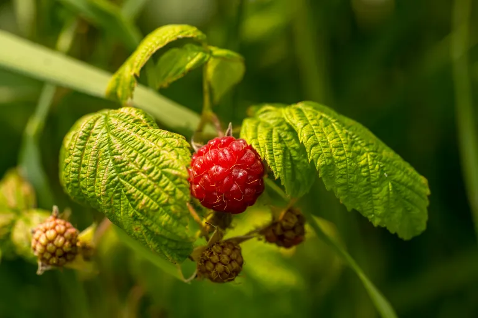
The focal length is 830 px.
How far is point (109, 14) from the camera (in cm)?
23.4
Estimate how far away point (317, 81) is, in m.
0.274
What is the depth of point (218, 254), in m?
0.174
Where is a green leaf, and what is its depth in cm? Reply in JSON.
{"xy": [132, 177], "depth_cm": 16.6}
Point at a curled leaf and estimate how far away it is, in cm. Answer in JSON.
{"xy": [144, 54], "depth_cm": 18.5}
